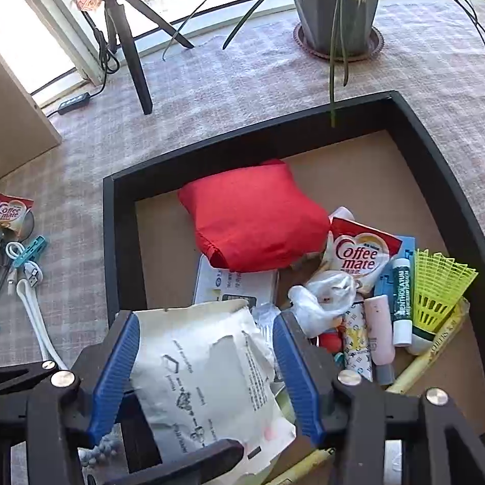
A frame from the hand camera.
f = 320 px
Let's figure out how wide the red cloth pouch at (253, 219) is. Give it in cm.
9.7 cm
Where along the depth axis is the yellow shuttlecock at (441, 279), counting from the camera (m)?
0.182 m
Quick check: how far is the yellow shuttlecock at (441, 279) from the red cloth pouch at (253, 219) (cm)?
15.2 cm
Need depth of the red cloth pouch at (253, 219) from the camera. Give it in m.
0.232 m
